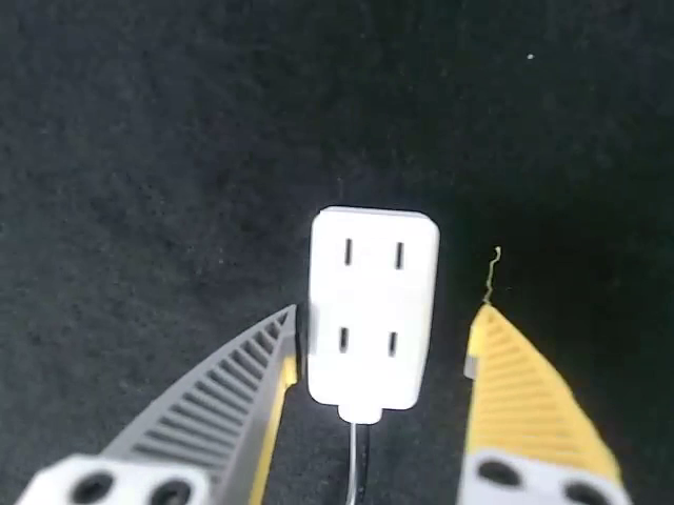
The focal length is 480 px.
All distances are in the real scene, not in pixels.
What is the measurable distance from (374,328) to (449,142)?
0.056 m

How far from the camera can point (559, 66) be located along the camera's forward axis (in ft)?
0.403

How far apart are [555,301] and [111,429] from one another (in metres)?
0.148

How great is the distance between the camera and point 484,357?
0.355ft

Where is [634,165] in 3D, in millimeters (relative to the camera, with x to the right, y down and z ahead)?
(80, -21, 125)

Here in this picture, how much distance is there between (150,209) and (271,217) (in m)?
0.038

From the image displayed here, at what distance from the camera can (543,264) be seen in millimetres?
133

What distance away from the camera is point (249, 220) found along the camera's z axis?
0.142 meters

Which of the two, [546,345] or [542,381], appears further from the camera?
[546,345]

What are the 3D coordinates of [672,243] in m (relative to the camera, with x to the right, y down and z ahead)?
(0.092, 0.000, 0.127)

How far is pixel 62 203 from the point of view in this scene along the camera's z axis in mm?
149

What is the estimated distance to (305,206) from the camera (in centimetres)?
13.9

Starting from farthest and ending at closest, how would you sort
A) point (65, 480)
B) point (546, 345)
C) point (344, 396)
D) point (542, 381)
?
point (546, 345), point (344, 396), point (542, 381), point (65, 480)

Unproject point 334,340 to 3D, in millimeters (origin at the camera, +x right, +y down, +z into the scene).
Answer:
(2, 23, 114)

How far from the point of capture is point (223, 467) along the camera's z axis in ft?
0.248

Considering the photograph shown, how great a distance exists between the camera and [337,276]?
0.364ft

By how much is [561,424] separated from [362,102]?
3.56 inches

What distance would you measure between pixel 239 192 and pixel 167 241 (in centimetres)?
2.8

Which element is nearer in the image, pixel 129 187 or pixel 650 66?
pixel 650 66

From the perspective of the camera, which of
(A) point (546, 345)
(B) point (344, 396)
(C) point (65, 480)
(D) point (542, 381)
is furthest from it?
(A) point (546, 345)

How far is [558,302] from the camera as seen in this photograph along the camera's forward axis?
134mm

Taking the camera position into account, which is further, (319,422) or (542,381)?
(319,422)

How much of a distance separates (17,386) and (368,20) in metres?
0.164
